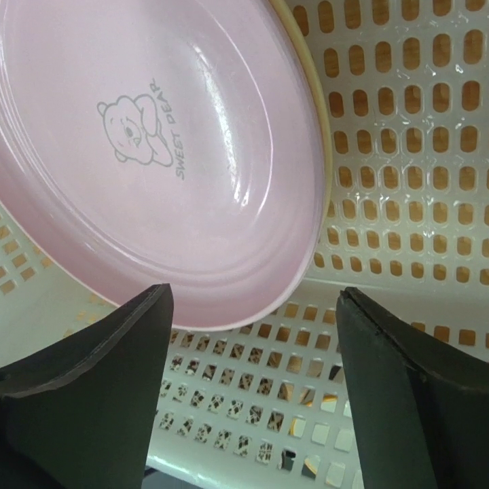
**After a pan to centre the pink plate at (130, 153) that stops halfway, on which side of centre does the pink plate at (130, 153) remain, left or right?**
left

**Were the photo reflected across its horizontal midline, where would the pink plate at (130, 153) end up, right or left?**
left

